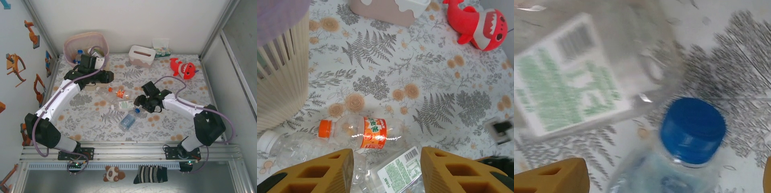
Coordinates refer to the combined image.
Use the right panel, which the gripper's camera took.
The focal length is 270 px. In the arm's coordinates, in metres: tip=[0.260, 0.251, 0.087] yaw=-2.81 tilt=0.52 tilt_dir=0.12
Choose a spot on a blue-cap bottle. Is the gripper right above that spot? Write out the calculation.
Blue-cap bottle: at (684, 149)
Spot straight below the gripper: (738, 93)
Error right in the image ~ -0.012 m
Error up in the image ~ -0.014 m
Image right, in the arm's axes = (cos(yaw), sin(yaw)) = (cos(-2.81), sin(-2.81)) = (-0.946, -0.326)
Image up, in the arm's axes = (-sin(yaw), cos(yaw)) = (0.326, -0.946)
Move = error right * image right + error up * image up = -0.012 * (-0.946, -0.326) + (-0.014) * (0.326, -0.946) = (0.007, 0.017) m
New position = tip + move = (0.260, 0.251) + (0.007, 0.017) = (0.267, 0.268) m
Distance to move = sqrt(0.007**2 + 0.017**2) = 0.018 m
Lined up (within 0.02 m)? 0.018 < 0.02, so yes
